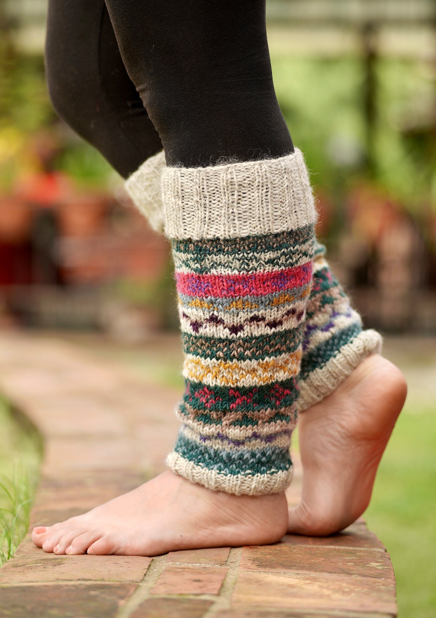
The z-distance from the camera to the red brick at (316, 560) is 1.13 m.
